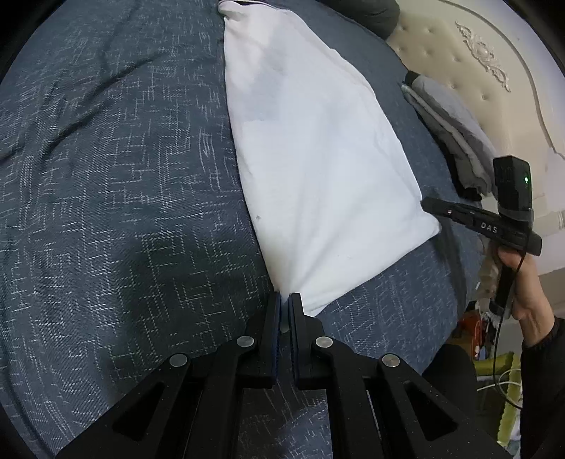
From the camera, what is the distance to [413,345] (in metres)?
0.188

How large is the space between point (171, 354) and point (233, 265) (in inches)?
2.70

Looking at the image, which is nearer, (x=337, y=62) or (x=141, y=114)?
(x=141, y=114)

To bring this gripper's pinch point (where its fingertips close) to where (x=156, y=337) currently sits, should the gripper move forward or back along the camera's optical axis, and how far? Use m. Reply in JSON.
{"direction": "back", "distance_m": 0.032}

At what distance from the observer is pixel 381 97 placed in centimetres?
29.5

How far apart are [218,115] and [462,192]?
23.13 inches

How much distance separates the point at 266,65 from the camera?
16.9 centimetres

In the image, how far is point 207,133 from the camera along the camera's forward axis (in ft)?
0.471

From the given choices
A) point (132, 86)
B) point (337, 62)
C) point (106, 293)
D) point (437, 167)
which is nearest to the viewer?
point (106, 293)

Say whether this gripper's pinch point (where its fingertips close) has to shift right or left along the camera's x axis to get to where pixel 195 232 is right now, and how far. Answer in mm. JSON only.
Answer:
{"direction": "left", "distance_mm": 53}

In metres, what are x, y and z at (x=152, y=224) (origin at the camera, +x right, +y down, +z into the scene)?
(-0.077, -0.009, 0.112)

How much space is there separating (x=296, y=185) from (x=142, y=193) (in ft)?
0.345

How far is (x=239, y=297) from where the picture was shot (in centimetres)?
13.0

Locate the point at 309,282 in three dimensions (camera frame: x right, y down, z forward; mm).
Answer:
(18, 29, 138)

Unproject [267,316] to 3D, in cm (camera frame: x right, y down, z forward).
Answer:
(-0.7, 3.7, 9.9)

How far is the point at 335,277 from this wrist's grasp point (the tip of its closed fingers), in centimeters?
4.2

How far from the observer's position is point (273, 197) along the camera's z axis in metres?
0.144

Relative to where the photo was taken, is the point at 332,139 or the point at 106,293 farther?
the point at 332,139

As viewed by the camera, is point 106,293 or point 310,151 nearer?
point 106,293

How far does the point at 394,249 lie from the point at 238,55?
0.254 meters

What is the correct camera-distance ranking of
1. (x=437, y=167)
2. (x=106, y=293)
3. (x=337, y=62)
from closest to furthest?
(x=106, y=293)
(x=337, y=62)
(x=437, y=167)

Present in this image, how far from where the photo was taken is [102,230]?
94 millimetres

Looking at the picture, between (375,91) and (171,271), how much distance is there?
15.74 inches

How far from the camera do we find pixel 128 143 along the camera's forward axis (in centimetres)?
11.0

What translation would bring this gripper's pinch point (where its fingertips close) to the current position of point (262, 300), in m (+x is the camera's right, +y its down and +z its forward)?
(-0.013, 0.006, 0.008)

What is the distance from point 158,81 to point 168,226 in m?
0.134

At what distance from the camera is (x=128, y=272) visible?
99 millimetres
